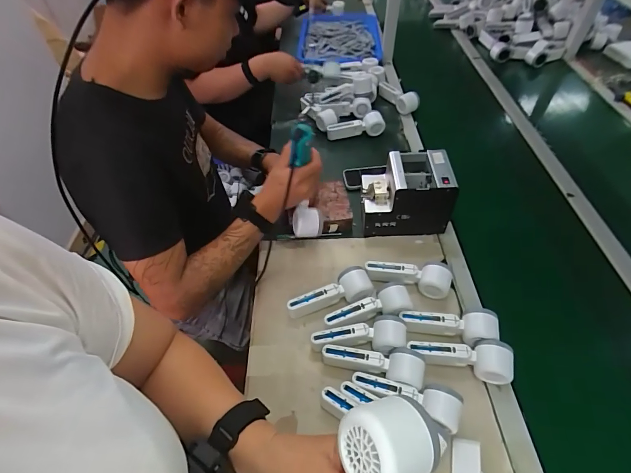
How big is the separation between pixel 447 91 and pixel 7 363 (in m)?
1.51

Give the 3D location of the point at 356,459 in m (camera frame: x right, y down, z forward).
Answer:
(0.030, 0.162, 0.254)

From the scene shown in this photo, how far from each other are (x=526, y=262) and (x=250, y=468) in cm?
78.1

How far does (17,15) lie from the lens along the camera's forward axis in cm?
107.5

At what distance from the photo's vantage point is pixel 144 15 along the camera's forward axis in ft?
1.57

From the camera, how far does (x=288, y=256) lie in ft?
2.50

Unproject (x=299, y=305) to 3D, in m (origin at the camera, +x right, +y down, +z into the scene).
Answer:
(-0.030, 0.128, 0.651)

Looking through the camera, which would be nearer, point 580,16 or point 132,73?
point 132,73

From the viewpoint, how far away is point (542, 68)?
1.19m

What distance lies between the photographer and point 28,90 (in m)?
1.03

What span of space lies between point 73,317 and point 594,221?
97.5 cm

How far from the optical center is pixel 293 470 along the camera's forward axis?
0.29 meters

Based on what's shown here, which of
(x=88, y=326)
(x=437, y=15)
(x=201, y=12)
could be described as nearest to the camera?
(x=88, y=326)

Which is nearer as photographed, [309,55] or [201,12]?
[201,12]

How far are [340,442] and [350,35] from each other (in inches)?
56.28

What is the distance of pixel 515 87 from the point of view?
4.115ft

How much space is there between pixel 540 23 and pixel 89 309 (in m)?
1.55

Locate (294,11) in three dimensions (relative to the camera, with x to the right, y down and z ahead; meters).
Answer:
(-0.084, -0.915, 1.421)

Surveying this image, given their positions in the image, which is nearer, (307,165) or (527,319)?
(307,165)

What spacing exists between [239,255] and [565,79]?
129.0cm

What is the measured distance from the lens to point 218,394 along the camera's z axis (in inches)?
13.65

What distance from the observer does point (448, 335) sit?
24.77 inches

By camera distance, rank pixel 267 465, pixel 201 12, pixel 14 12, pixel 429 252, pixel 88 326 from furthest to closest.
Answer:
pixel 14 12
pixel 429 252
pixel 201 12
pixel 267 465
pixel 88 326
